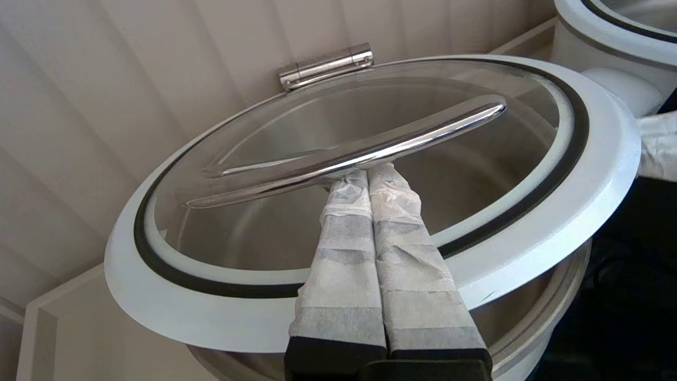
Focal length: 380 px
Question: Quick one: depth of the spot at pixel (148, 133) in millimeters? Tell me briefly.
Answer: Depth: 438 millimetres.

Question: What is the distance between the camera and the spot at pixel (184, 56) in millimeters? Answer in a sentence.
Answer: The spot at pixel (184, 56) sits about 418 millimetres away.

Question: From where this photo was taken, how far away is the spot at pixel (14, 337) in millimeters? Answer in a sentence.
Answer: That's 439 millimetres.

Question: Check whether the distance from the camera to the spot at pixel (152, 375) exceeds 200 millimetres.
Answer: yep

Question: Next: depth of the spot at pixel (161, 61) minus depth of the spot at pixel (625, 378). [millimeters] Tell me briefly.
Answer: 116 millimetres more distance.

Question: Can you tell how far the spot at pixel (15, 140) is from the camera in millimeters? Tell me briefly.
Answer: About 380 millimetres from the camera.

